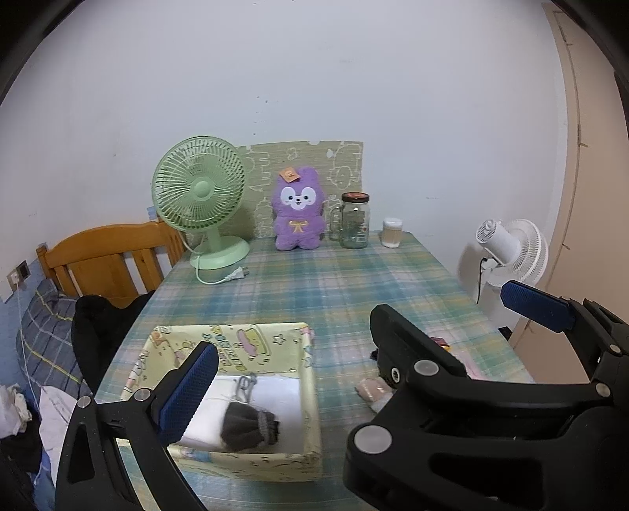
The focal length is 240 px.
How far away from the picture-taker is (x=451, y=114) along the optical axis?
1.833 ft

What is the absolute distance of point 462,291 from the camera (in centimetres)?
46.4

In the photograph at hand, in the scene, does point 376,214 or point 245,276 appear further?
point 376,214

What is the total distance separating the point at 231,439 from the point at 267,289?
0.330 meters

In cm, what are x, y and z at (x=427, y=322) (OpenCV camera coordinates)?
(19.4, 8.5, 39.1)

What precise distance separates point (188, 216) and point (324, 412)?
45.4 cm

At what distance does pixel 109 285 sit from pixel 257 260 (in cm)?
71.1

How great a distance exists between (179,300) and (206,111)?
514 mm

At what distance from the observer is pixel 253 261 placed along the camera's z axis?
59.9cm

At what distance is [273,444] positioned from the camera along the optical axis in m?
0.209

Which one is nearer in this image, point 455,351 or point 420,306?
point 455,351

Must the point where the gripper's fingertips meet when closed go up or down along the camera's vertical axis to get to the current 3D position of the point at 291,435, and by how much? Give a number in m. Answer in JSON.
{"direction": "down", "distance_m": 0.145}

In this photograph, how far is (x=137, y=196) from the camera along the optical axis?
0.596 m

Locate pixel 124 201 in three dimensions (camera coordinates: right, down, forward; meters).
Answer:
(-0.647, -0.247, 0.593)

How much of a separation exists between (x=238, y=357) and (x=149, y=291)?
728 mm

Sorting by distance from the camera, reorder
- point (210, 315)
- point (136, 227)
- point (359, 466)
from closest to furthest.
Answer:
point (359, 466), point (210, 315), point (136, 227)

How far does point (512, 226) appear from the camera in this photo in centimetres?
64.9

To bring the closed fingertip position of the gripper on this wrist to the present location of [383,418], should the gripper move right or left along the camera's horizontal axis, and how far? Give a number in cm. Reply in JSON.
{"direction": "right", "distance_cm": 1.7}

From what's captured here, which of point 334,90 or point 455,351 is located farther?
point 334,90

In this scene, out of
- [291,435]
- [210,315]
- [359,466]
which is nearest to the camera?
[359,466]

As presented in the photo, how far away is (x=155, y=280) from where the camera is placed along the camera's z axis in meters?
0.733

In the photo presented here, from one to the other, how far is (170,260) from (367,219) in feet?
2.077

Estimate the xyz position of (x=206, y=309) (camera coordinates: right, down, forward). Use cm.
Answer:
(-21.7, 6.7, 43.7)

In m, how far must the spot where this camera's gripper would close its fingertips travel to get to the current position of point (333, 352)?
0.235

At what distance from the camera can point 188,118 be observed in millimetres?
509

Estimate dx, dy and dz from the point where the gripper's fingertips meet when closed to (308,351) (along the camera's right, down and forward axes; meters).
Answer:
(-0.008, 0.040, 0.098)

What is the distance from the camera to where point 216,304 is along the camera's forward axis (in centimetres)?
44.9
